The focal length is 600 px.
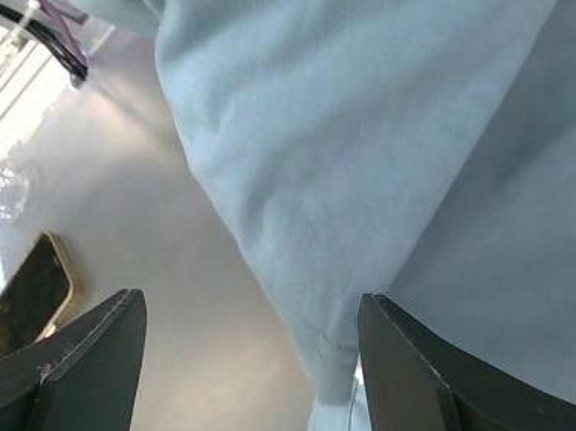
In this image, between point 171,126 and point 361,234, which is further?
point 171,126

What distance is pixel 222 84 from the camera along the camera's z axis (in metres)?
0.165

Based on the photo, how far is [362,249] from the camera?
0.524 feet

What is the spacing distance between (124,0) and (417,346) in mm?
130

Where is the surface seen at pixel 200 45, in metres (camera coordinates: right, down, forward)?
(-0.024, -0.047, 0.165)

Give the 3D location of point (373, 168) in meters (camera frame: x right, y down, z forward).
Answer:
(0.022, -0.012, 0.159)

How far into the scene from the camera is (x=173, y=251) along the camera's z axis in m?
0.414

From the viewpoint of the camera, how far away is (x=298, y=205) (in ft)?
0.534

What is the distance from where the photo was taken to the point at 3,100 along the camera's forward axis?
0.600 metres

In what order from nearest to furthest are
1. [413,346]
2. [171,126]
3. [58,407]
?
[58,407] → [413,346] → [171,126]

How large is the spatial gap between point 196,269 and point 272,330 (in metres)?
0.075

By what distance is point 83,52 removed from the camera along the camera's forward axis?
1.721ft

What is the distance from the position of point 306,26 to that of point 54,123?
1.437 ft

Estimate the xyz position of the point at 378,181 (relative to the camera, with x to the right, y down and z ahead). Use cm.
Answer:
(2.3, -0.9, 15.9)

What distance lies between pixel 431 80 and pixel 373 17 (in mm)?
21

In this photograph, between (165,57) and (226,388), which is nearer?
(165,57)

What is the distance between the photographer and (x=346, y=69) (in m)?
0.150

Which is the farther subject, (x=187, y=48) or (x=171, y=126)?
(x=171, y=126)

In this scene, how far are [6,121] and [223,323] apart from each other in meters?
0.362

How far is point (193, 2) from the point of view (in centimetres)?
15.5

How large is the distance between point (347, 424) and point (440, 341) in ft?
0.663

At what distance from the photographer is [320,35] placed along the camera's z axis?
0.153 meters

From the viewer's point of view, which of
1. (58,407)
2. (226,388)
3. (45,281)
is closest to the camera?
(58,407)
